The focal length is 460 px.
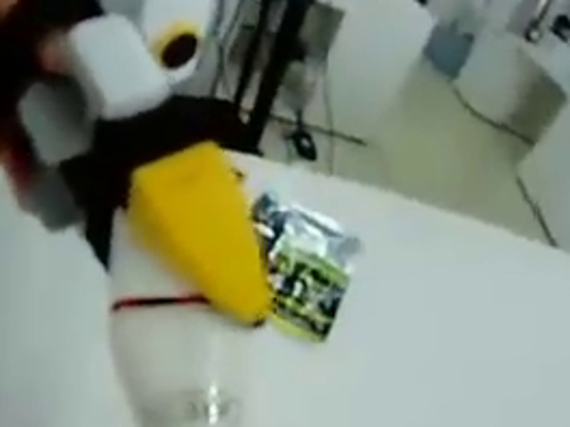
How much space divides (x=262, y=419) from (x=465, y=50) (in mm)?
4019

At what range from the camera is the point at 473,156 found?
2.726 metres

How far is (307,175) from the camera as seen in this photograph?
0.533 m

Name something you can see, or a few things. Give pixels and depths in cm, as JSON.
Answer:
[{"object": "packet", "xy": [303, 264], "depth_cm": 42.1}, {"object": "white table", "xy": [471, 410], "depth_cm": 37.5}]

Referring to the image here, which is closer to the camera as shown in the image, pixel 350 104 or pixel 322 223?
pixel 322 223

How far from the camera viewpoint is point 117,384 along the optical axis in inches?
10.75

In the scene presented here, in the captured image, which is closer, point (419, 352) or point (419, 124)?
point (419, 352)

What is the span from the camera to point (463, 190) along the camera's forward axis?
232.0 cm

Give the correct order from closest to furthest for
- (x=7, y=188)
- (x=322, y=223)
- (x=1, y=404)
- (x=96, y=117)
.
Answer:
(x=96, y=117), (x=1, y=404), (x=7, y=188), (x=322, y=223)

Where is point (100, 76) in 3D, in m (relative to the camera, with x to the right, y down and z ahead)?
(-0.047, -0.038, 0.110)

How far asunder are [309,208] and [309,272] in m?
0.095

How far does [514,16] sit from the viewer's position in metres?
3.125

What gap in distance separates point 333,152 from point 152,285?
77.84 inches

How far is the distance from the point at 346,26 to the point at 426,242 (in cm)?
151.0

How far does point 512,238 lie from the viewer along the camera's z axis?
64.4cm

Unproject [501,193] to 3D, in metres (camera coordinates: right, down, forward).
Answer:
(1.332, -0.160, 2.538)

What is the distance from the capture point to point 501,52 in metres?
3.058

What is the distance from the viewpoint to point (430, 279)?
486 mm
